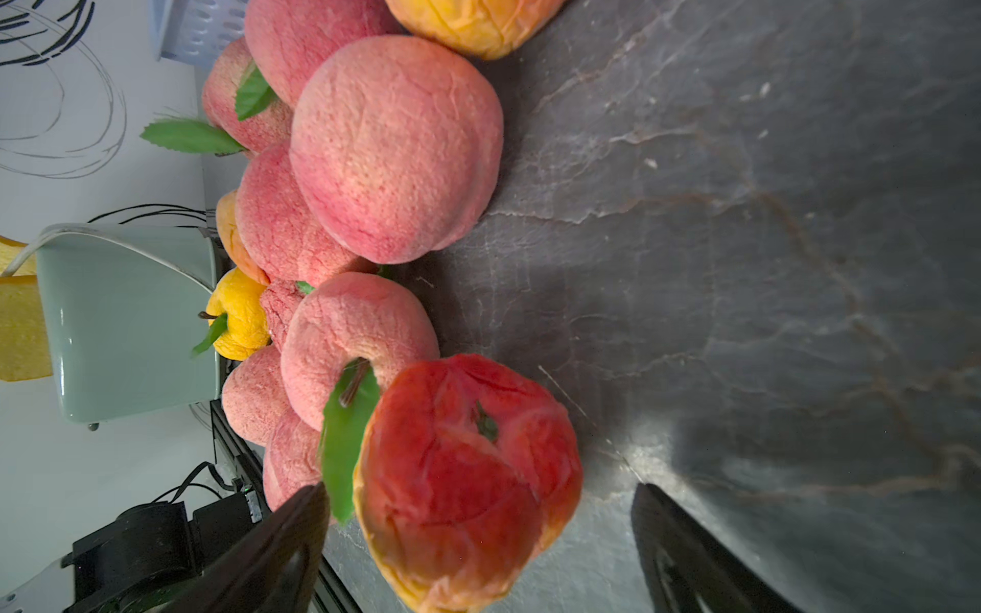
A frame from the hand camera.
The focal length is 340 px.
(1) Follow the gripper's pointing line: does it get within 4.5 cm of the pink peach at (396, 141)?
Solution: No
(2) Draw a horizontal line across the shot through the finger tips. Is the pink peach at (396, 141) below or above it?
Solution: Above
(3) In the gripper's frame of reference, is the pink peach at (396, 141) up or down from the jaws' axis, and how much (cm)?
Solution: 8.3 cm up
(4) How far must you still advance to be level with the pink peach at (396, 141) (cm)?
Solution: 4.2 cm
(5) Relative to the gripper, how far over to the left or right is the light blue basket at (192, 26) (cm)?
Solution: 16.3 cm to the left
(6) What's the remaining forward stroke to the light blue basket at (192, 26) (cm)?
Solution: 17.2 cm
